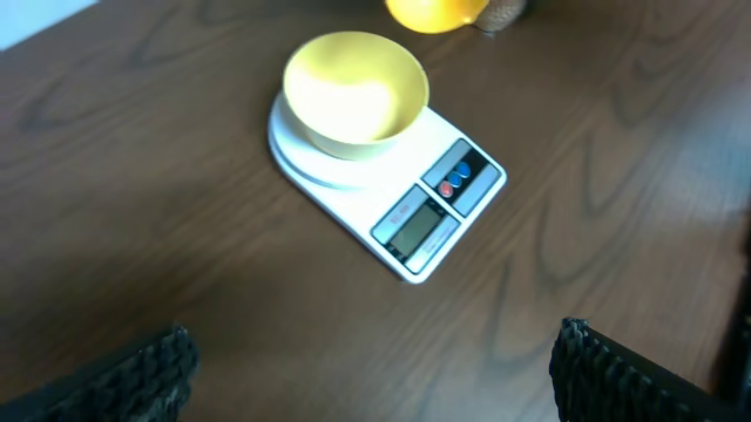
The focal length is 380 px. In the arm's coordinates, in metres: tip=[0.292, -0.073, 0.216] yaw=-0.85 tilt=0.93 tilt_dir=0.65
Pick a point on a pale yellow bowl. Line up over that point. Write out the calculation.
Pale yellow bowl: pixel (356, 80)
Where the gripper would land: (350, 384)
Gap right in the picture: about -0.006 m
Gap up in the picture: about 0.265 m
Picture right, in the arm's axes = (cos(yaw), sin(yaw)) = (cos(-0.85), sin(-0.85)) = (0.660, -0.751)
Picture up, in the arm's axes = (-sin(yaw), cos(yaw)) = (0.751, 0.660)
Move = gap right * picture right + gap up * picture up = -0.006 * (0.660, -0.751) + 0.265 * (0.751, 0.660) = (0.195, 0.179) m
Goal = tip + move = (0.292, -0.073) + (0.195, 0.179) = (0.487, 0.106) m
Distance to move = sqrt(0.195^2 + 0.179^2) = 0.265 m
Already lined up (within 0.02 m)? 0.265 >= 0.02, so no
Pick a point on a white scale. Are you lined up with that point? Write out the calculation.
White scale: pixel (407, 197)
Where the gripper would land: (350, 384)
Gap right in the picture: about 0.046 m
Gap up in the picture: about 0.155 m
Picture right, in the arm's axes = (cos(yaw), sin(yaw)) = (cos(-0.85), sin(-0.85)) = (0.660, -0.751)
Picture up, in the arm's axes = (-sin(yaw), cos(yaw)) = (0.751, 0.660)
Move = gap right * picture right + gap up * picture up = 0.046 * (0.660, -0.751) + 0.155 * (0.751, 0.660) = (0.147, 0.068) m
Goal = tip + move = (0.292, -0.073) + (0.147, 0.068) = (0.439, -0.005) m
Distance to move = sqrt(0.147^2 + 0.068^2) = 0.162 m
Lined up (within 0.02 m)? 0.162 >= 0.02, so no
